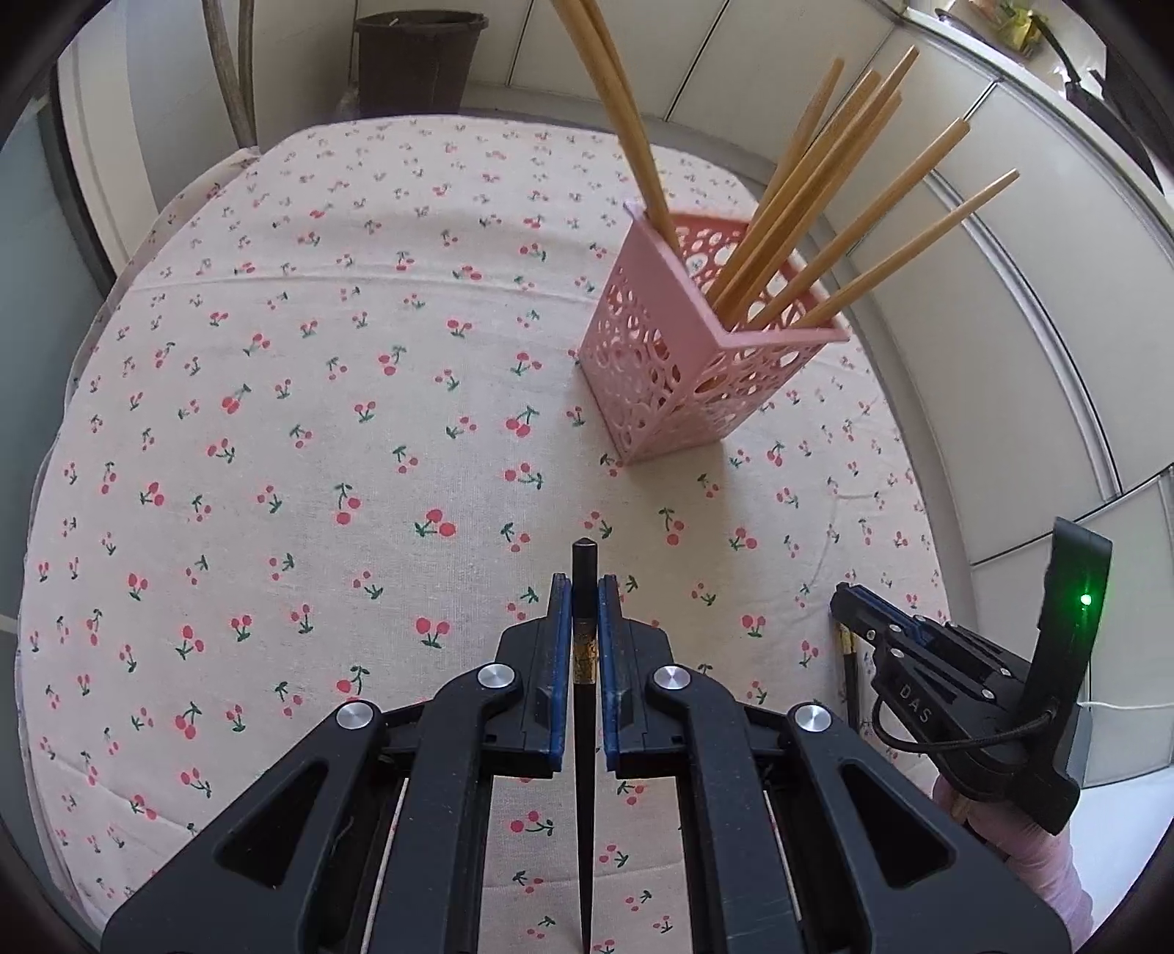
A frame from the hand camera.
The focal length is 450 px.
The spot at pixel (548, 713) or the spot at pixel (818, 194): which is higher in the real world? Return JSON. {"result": "spot at pixel (818, 194)"}
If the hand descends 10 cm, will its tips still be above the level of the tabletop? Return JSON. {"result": false}
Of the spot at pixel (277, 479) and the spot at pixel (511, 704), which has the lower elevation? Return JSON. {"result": "spot at pixel (277, 479)"}
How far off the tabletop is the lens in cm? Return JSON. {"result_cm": 18.6}
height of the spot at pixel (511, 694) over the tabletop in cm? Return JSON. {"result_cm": 10.6}
